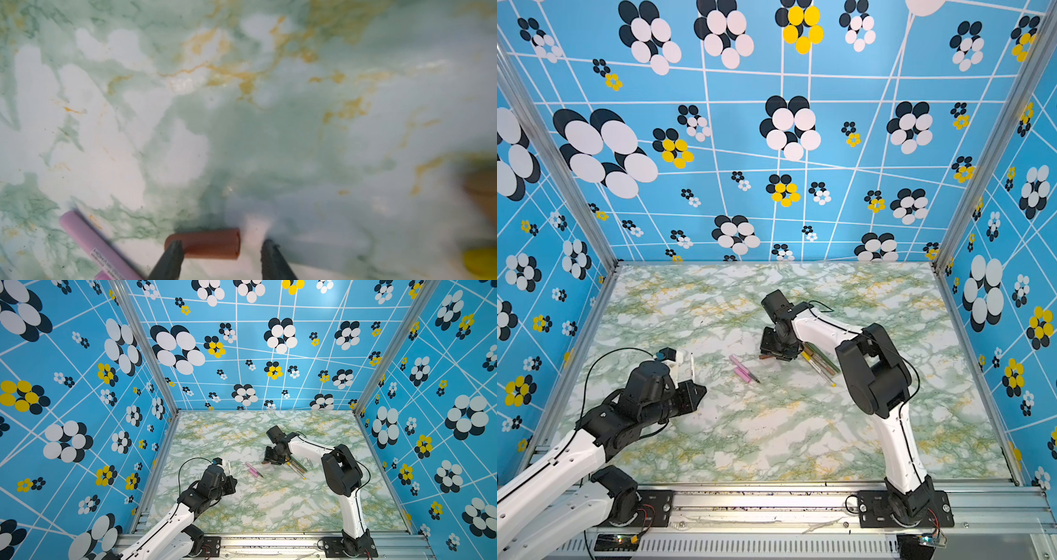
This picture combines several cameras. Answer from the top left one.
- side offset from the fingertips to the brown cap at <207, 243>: Left: 0.006 metres
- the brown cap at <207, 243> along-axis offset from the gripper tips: 0.006 metres
